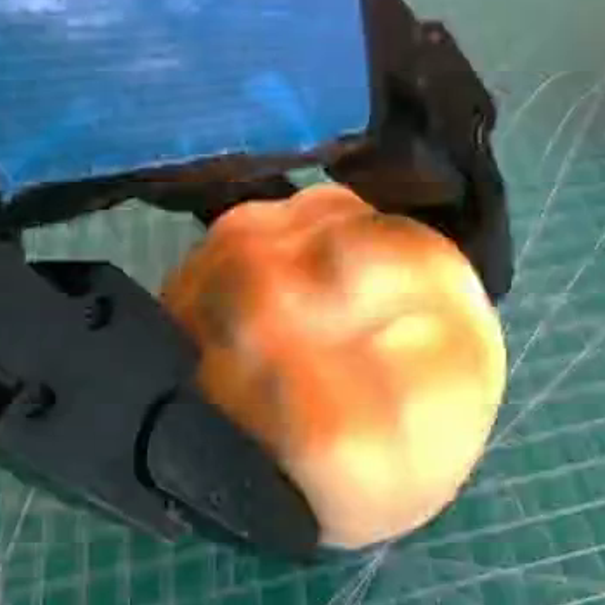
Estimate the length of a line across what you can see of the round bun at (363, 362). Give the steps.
Actual span ≈ 6.2 cm
Edges: (239, 204), (460, 484)
Span in pixels = √((460 - 239)² + (484 - 204)²) = 357 px
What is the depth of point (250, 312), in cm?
10.7
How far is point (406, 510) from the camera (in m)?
0.111
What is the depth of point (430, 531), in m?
0.159
